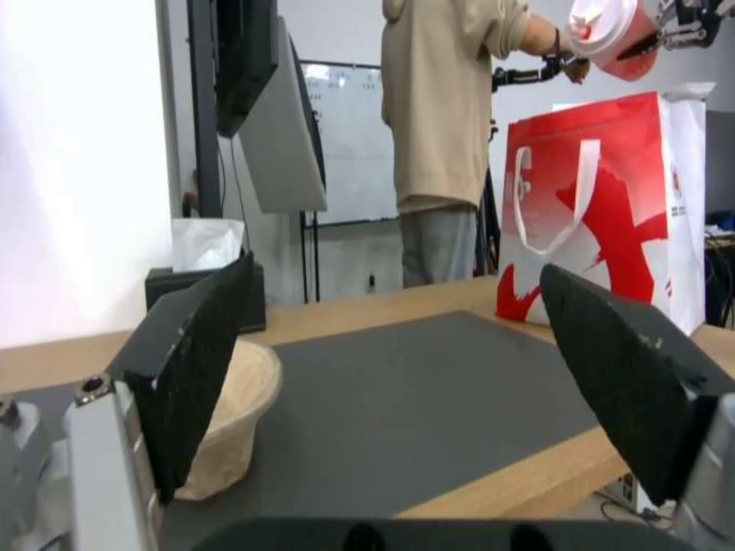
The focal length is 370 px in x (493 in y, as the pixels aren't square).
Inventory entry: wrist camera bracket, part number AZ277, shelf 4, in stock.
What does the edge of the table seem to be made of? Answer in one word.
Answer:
Wood
If you measured from the camera, would point <322, 443> or the red-and-white takeout bag located at <612, 206> be closer?
Answer:
point <322, 443>
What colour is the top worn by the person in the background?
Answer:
The person's top is beige.
Is point <70, 274> less than 50 inches away from where the picture was taken? Return a boolean.
Answer:
true
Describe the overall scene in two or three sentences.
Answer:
A gripper with two dark fingers faces a wooden-edged table with a dark grey surface, where a round container, a tissue box and a printed bag with handles stand. Behind the table, a person is standing near a whiteboard and the back of a screen. At the upper right, another robotic gripper holds a cup.
I'd like the distance from the camera to point <130, 151>. Answer in inches.
Answer:
about 28.9 inches
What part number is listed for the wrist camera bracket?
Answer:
The part number listed is AZ277.
Can you tell how far point <335, 506> is from the camera? Answer in inches.
Answer:
about 12.2 inches
